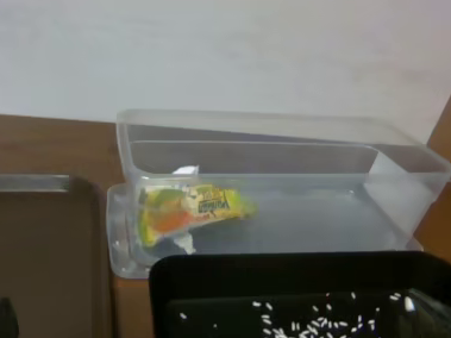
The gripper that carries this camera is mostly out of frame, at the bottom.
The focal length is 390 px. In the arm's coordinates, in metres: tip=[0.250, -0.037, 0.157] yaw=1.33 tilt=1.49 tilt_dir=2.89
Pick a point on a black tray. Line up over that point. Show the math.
Black tray: at (18, 224)
Going straight down, the gripper lands: below the picture
Gap right in the picture: about -0.156 m
Gap up in the picture: about 0.234 m
Picture right, in the arm's axes = (cos(yaw), sin(yaw)) = (cos(1.33), sin(1.33)) = (0.238, 0.971)
Picture up, in the arm's axes = (-sin(yaw), cos(yaw)) = (-0.971, 0.238)
Move = gap right * picture right + gap up * picture up = -0.156 * (0.238, 0.971) + 0.234 * (-0.971, 0.238) = (-0.264, -0.096) m
Goal = tip + move = (0.250, -0.037) + (-0.264, -0.096) = (-0.014, -0.133) m
Distance to move = sqrt((-0.264)^2 + (-0.096)^2) = 0.281 m
Lined up already (within 0.02 m)? 0.281 >= 0.02, so no
